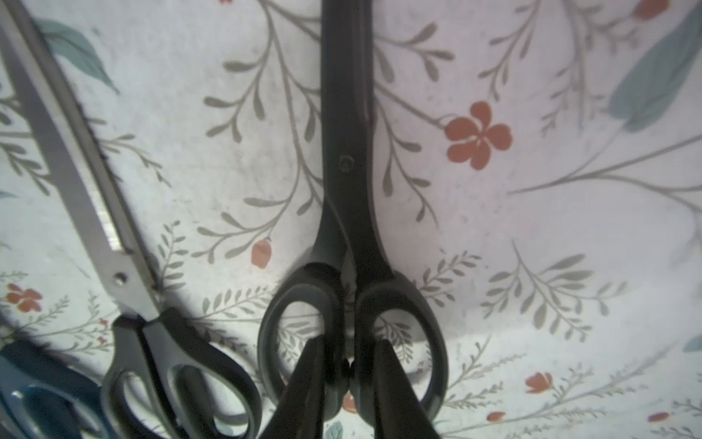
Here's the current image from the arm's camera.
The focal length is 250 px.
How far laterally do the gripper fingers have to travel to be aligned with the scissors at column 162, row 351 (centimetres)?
7.2 left
